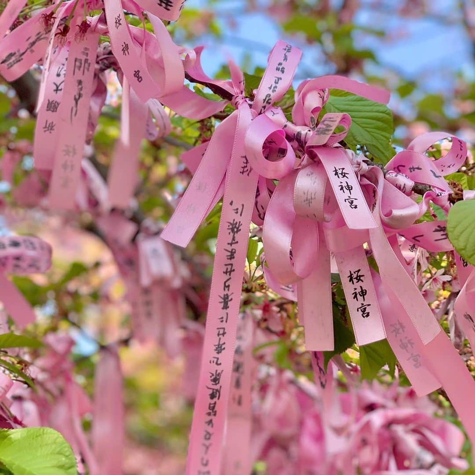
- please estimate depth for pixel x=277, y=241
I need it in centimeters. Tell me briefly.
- Depth: 56.2 cm.
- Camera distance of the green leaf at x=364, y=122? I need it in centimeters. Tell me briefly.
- It's roughly 65.1 cm from the lens.
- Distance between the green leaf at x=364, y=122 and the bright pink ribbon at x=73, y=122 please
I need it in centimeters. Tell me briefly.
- Around 21.5 cm, point to point.
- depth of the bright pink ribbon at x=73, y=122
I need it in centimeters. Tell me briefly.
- About 64.2 cm.
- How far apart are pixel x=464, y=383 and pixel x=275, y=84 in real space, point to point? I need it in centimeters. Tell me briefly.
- Straight line: 23.6 cm.
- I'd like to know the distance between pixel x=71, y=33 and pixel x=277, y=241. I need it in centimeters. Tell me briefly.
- 21.2 cm
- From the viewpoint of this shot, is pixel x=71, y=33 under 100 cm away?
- Yes
